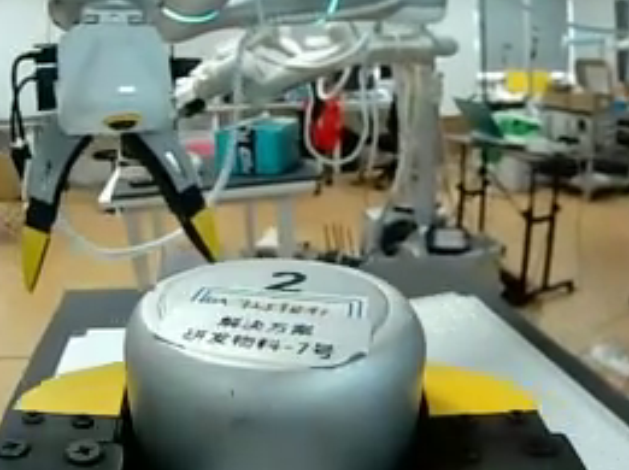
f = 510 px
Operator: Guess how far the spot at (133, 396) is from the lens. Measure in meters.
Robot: 0.078
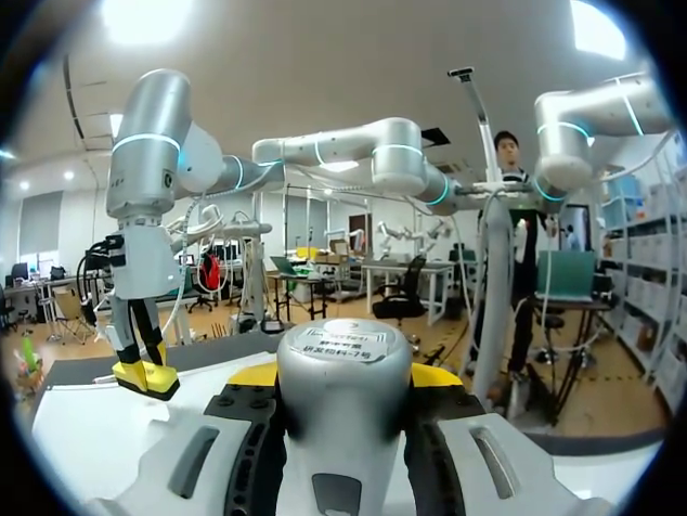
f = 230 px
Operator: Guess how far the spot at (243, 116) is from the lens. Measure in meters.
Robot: 2.246
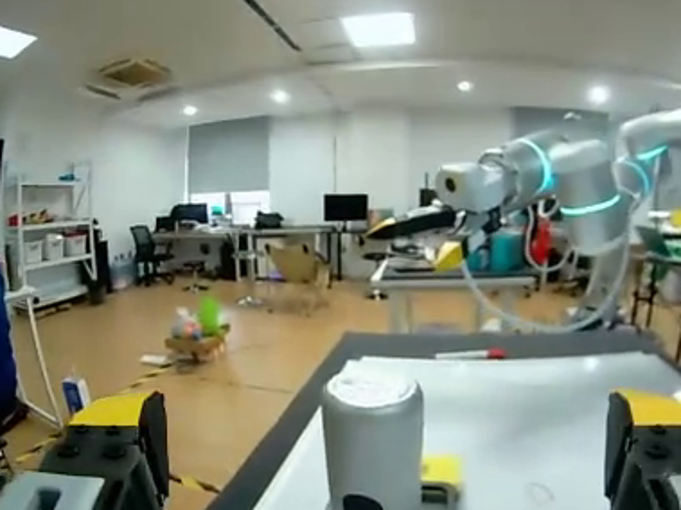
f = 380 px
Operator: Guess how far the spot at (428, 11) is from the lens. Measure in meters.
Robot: 2.547
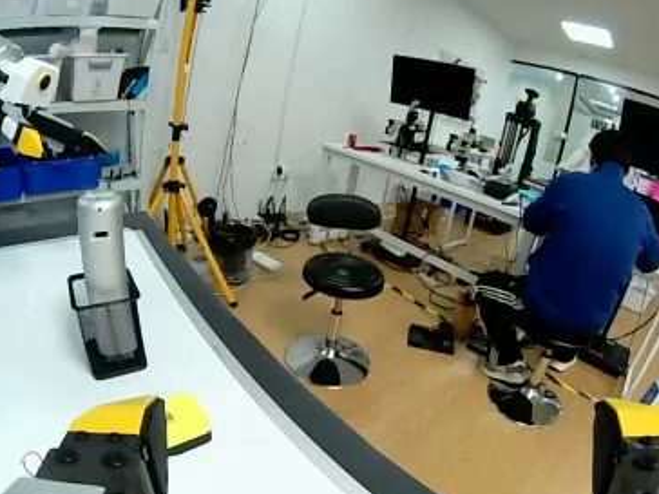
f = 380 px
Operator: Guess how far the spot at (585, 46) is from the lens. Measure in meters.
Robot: 3.702
